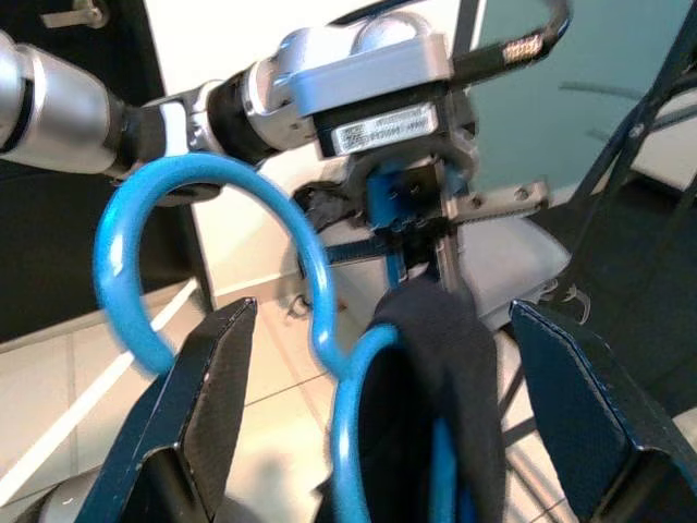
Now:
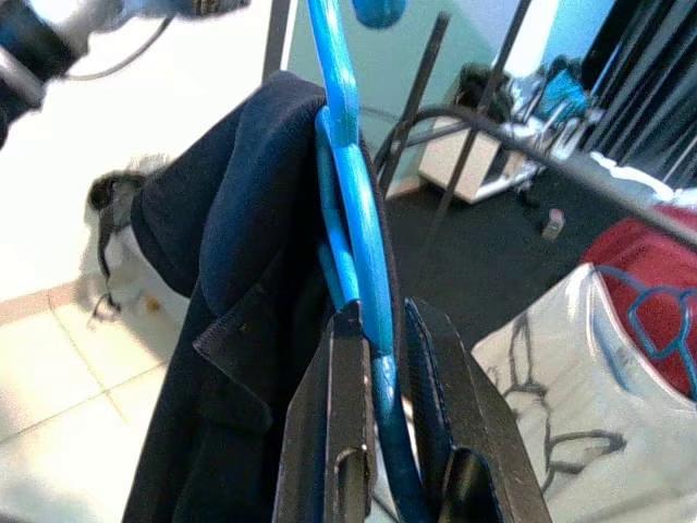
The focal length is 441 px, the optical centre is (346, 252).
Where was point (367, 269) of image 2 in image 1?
moved
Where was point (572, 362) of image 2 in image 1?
out of view
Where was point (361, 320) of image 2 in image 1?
on the gripper
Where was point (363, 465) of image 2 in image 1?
on the gripper
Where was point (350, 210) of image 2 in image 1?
moved
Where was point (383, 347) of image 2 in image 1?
moved
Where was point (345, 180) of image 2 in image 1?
moved
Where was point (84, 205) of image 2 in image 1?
hidden
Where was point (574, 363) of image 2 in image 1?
out of view
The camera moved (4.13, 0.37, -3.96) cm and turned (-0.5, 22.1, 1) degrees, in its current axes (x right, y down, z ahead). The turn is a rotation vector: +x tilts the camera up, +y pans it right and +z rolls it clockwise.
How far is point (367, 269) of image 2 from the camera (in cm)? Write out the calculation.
Same point in image 1: it moved, so can't triangulate
Depth by eye ≈ 8.5 cm
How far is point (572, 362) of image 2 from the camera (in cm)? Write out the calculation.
Same point in image 1: out of view, so can't triangulate
Depth by eye ≈ 54.5 cm
